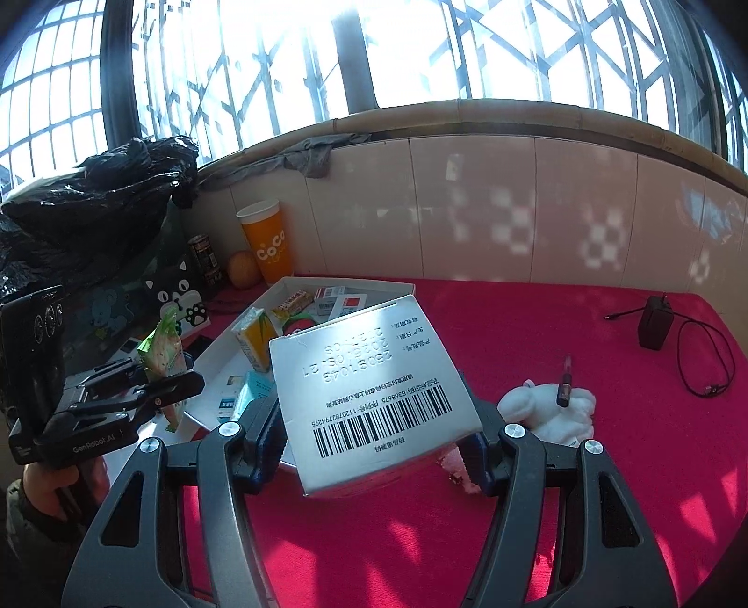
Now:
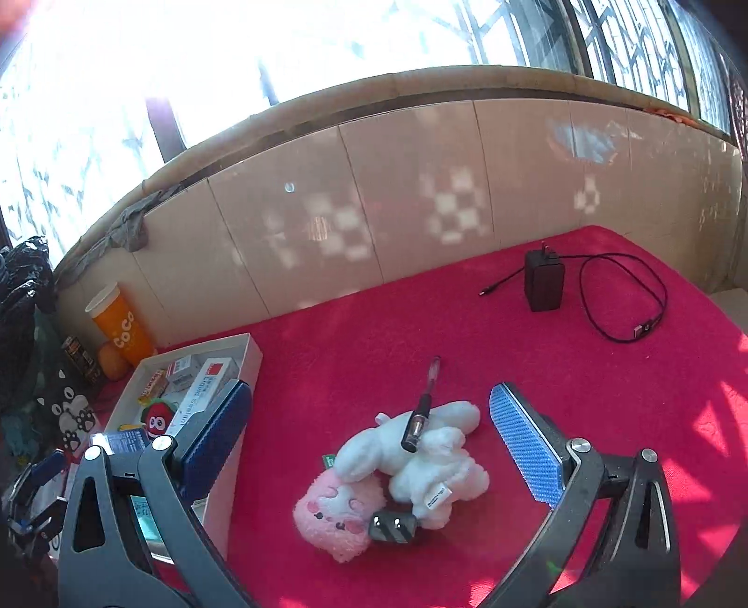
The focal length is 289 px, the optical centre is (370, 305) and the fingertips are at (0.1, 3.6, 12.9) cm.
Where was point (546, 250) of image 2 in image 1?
[665, 299]
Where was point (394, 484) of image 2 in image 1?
[535, 432]
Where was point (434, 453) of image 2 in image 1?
[577, 412]
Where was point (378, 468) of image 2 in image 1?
[529, 417]
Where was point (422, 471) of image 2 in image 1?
[564, 425]
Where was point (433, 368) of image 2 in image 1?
[568, 359]
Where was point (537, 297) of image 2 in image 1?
[646, 335]
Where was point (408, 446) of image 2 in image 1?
[562, 401]
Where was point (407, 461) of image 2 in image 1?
[552, 416]
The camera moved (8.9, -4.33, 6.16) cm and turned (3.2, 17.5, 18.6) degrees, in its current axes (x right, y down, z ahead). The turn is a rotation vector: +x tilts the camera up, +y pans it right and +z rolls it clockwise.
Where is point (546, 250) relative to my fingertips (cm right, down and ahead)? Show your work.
In image 1: (665, 299)
Lens distortion: too large to triangulate
Depth by eye ≈ 27.8 cm
Right of the camera ≈ 19.9 cm
Down from the camera ≈ -6.2 cm
Offset = (right, down, depth) − fingertips = (19.9, -6.2, 27.8) − (0.1, 3.6, 12.9) = (19.8, -9.8, 14.9) cm
If I closed now, would that point be between the fingertips? no
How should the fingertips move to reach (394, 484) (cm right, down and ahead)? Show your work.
In image 1: (535, 432)
Lens distortion: too large to triangulate
Depth by eye ≈ 17.3 cm
Right of the camera ≈ 1.7 cm
Down from the camera ≈ 12.5 cm
Offset = (right, down, depth) − fingertips = (1.7, 12.5, 17.3) − (0.1, 3.6, 12.9) = (1.6, 8.9, 4.4) cm
If I closed now, would that point be between the fingertips? no
